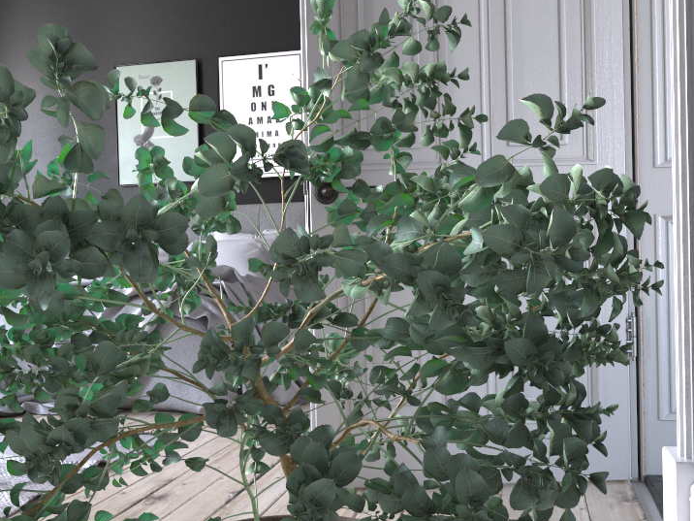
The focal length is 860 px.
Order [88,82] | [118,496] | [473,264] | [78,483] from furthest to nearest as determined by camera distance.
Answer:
[118,496] > [78,483] > [473,264] > [88,82]

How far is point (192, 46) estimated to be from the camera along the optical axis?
754 centimetres

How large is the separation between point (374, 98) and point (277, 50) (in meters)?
6.38

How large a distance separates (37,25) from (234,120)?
24.9 ft

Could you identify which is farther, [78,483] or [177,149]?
[177,149]

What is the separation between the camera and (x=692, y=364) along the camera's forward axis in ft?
5.70

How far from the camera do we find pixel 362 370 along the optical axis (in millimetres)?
1199

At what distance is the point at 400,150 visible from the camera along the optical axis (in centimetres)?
288

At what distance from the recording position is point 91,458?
132 inches

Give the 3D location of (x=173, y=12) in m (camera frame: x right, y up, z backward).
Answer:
(-1.53, 2.19, -7.58)

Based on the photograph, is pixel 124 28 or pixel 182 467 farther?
pixel 124 28

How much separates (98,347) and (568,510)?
45 cm

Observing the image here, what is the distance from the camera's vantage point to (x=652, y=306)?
2.92m

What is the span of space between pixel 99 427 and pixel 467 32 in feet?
7.87

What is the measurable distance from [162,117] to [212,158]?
0.32 meters

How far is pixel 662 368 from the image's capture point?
2.91 m

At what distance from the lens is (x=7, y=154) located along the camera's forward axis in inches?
24.1

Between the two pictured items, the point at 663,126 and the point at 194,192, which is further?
the point at 663,126

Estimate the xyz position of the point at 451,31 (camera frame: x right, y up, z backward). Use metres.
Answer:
(0.13, 0.28, -1.06)

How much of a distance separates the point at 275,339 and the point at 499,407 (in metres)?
0.22

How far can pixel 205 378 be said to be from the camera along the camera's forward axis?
4.39m

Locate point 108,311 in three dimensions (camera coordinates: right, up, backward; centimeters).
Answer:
(-132, -28, -470)

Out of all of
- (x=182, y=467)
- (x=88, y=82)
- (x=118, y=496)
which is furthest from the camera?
(x=182, y=467)
